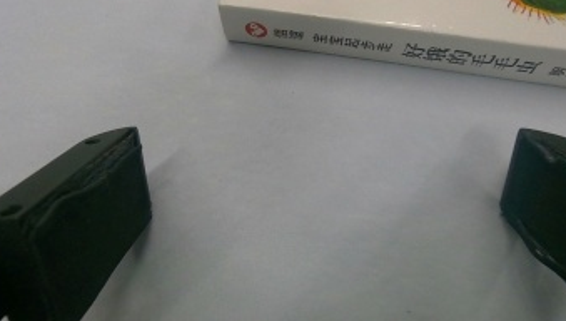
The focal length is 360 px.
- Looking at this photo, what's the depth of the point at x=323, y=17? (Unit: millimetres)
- about 97 millimetres
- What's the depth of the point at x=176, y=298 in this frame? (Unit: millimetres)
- about 86 millimetres
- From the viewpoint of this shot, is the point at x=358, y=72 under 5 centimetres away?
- no
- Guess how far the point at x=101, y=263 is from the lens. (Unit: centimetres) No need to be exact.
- about 7 centimetres
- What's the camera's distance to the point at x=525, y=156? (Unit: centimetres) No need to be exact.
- about 7 centimetres
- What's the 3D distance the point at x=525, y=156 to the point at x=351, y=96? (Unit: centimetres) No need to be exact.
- about 5 centimetres
